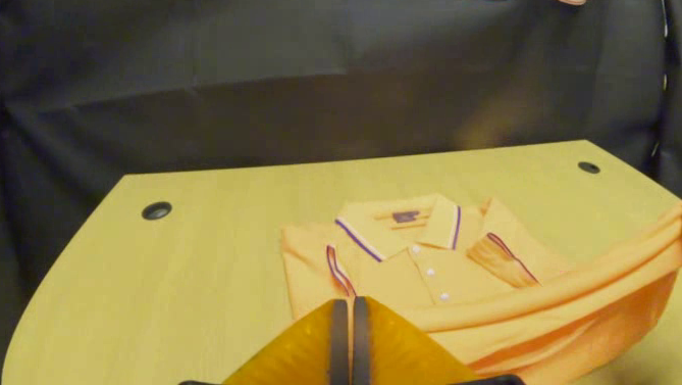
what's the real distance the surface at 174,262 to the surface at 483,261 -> approx. 409 mm
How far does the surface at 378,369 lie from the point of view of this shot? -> approx. 93 mm
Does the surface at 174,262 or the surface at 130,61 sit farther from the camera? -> the surface at 130,61
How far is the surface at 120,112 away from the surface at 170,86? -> approx. 154 mm
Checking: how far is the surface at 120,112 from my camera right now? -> approx. 600 mm
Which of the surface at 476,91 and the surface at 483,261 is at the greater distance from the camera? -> the surface at 476,91
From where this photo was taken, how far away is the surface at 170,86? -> approx. 587 mm
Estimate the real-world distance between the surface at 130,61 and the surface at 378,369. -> approx. 756 mm
